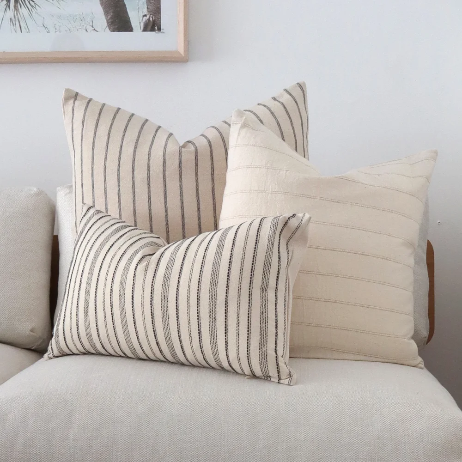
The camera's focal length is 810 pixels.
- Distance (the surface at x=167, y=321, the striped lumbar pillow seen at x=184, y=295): 7 cm.
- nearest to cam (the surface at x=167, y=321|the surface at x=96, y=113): The surface at x=167, y=321.
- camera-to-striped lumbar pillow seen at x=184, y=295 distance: 174 cm.
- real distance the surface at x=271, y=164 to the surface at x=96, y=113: 57 cm.
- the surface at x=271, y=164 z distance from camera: 194 cm.
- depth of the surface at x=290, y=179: 192 cm.
